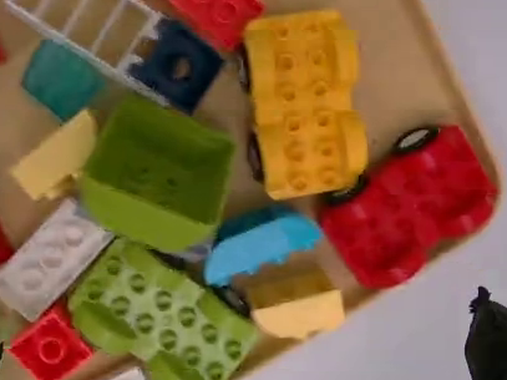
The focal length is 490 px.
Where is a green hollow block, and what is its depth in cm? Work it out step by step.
Pixel: (158, 168)
Opposite edges: (91, 153), (224, 201)
Apparent size = √((224 - 91)² + (201 - 153)²) = 141 px
Actual size ≈ 6.3 cm
Distance from the camera = focal length · actual size / apparent size = 490 · 6.3 / 141 = 21.9 cm
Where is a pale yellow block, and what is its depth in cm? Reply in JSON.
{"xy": [297, 305], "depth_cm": 25.6}
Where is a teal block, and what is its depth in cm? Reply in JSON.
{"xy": [263, 241], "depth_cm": 25.1}
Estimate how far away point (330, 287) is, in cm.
26.2
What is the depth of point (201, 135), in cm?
25.4
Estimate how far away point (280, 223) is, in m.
0.251
